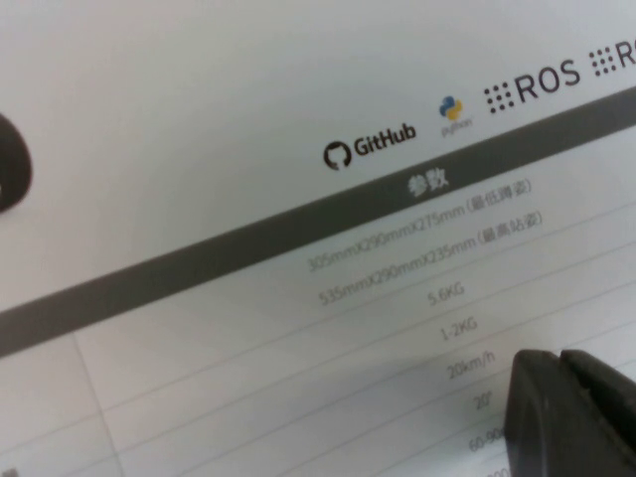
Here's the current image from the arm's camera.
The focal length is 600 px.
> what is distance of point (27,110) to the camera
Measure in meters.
Approximately 0.107 m.
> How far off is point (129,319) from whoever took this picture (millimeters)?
Approximately 108 mm.
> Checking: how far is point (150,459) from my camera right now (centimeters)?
Approximately 10.7 cm.
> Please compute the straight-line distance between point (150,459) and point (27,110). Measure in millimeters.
Approximately 66 mm.
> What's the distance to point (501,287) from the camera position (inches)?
Approximately 4.8 in.
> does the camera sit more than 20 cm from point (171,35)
No.
